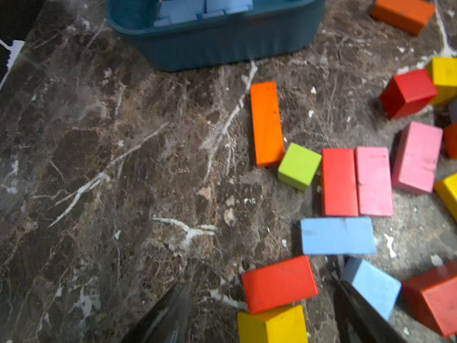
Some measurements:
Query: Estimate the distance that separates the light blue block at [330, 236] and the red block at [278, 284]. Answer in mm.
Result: About 59 mm
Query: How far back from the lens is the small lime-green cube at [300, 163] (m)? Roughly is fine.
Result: About 0.18 m
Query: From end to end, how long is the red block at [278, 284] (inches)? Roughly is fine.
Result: About 2 in
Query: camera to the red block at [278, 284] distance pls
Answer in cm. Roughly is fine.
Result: About 17 cm
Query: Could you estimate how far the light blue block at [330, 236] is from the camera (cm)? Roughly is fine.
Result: About 18 cm
